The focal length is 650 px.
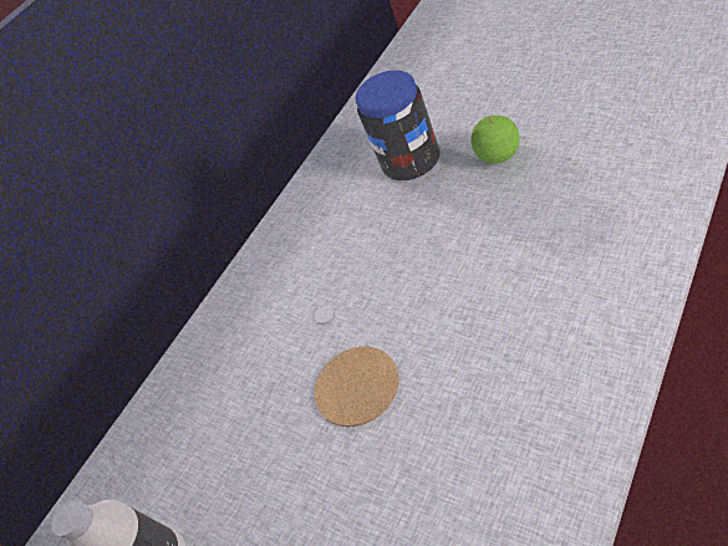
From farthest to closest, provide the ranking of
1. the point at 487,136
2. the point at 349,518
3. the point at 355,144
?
the point at 355,144, the point at 487,136, the point at 349,518

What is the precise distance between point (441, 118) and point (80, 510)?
675 mm

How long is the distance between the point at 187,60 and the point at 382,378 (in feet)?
2.63

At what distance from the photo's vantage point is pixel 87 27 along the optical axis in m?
1.07

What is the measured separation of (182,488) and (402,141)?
0.48 meters

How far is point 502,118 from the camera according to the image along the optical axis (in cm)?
83.2

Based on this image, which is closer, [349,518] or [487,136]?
[349,518]

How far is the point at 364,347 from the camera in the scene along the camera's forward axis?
0.75 metres

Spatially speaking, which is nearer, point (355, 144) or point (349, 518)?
point (349, 518)

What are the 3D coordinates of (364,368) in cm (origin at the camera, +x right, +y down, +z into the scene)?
(0.1, 10.7, 73.3)

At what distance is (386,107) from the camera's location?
808 mm

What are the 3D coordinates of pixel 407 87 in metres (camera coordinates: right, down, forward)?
(0.055, -0.232, 0.818)

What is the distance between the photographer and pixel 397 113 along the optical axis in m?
0.82

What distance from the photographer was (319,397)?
0.73 meters

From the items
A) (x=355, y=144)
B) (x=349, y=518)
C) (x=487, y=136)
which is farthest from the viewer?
(x=355, y=144)

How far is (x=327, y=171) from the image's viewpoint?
3.191 ft

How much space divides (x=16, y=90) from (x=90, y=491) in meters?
0.60

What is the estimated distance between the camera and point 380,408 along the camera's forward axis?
0.69 m

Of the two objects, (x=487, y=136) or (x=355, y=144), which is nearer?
(x=487, y=136)

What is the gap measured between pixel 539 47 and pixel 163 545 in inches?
32.90

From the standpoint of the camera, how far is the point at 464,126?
93.4 centimetres

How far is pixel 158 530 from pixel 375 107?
20.73 inches

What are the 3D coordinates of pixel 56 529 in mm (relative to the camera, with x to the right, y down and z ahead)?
(-258, 217, 577)
